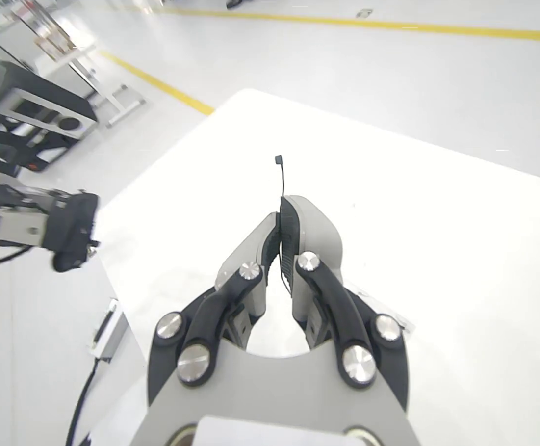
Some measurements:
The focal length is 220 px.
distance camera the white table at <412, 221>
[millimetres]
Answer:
329 millimetres.
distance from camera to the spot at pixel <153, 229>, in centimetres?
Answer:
50.6 centimetres.
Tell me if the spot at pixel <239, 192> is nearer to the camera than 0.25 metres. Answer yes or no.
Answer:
No.
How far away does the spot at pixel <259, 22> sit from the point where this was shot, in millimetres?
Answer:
2486 millimetres.
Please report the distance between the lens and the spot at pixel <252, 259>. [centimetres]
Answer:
9.6 centimetres.
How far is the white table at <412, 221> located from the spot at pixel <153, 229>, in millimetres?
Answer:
515 millimetres.
